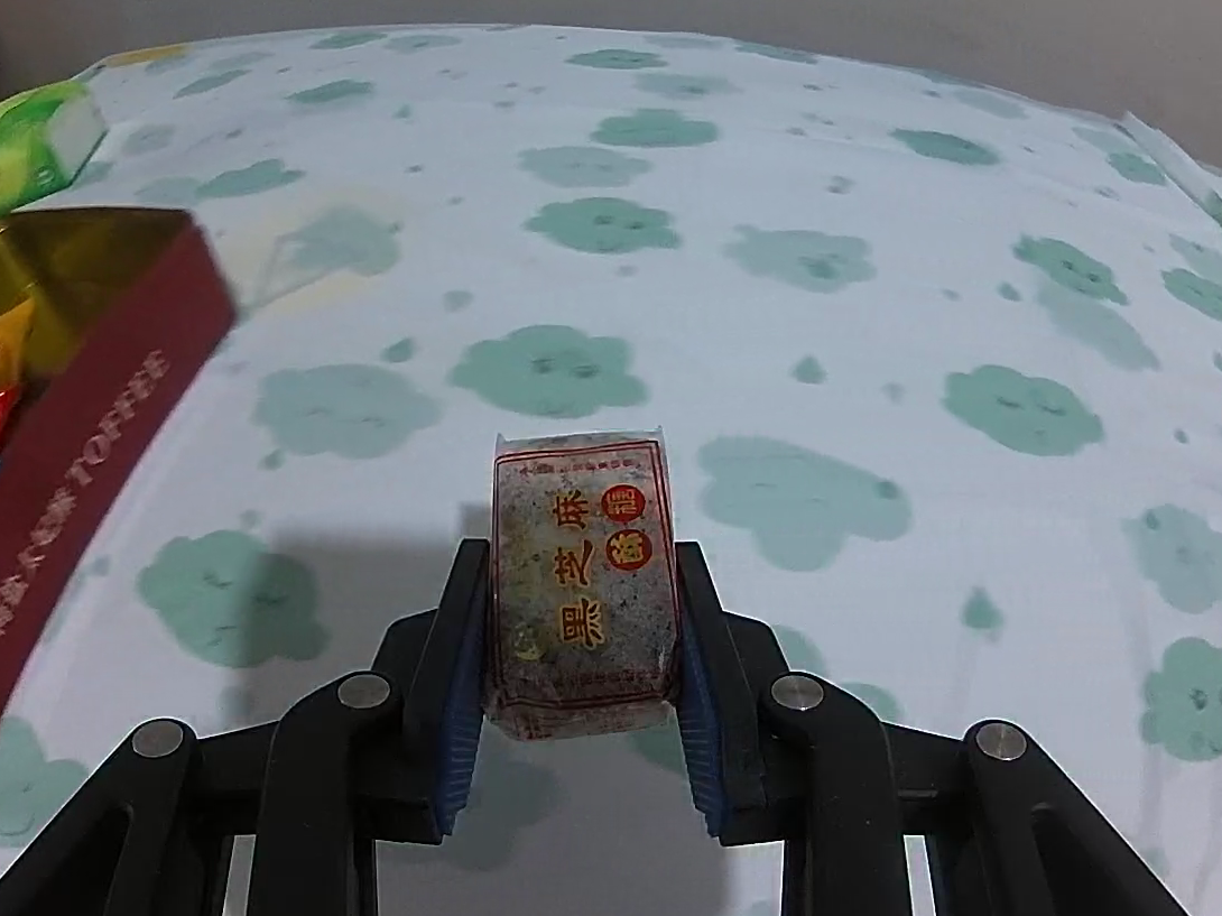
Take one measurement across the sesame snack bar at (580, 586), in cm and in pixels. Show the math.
Actual size ~ 2.8 cm
Opposite edges: (490, 586), (676, 586)
Size in the image = 676 - 490 = 186 px
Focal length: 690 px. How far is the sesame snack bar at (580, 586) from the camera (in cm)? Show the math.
Distance from the camera = focal length * actual size / size in the image = 690 * 2.8 / 186 = 10.4 cm
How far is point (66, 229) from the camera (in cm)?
21.8
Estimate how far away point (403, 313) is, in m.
0.229
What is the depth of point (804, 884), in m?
0.048
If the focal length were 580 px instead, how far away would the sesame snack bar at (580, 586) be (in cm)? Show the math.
Distance from the camera = focal length * actual size / size in the image = 580 * 2.8 / 186 = 8.7 cm
